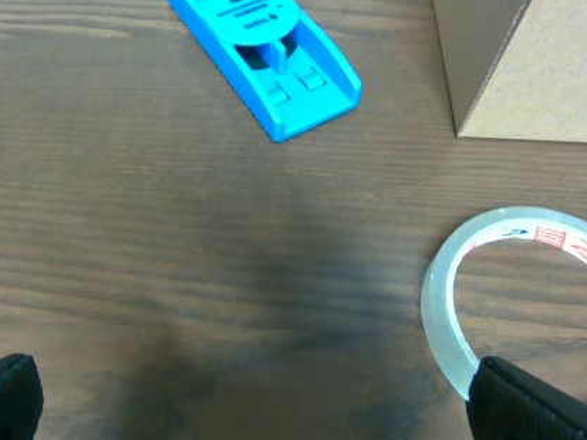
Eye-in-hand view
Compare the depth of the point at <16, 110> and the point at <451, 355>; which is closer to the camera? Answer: The point at <451, 355> sits closer.
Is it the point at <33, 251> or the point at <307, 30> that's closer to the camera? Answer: Should be the point at <33, 251>.
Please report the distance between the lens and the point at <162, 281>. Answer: I'd say 19.4 centimeters.
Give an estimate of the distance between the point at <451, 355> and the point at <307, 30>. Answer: About 17.4 centimeters.
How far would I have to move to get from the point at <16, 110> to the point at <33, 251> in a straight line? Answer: Around 9.3 centimeters, point to point.
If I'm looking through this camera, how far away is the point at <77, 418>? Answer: I'd estimate 16.5 centimeters.
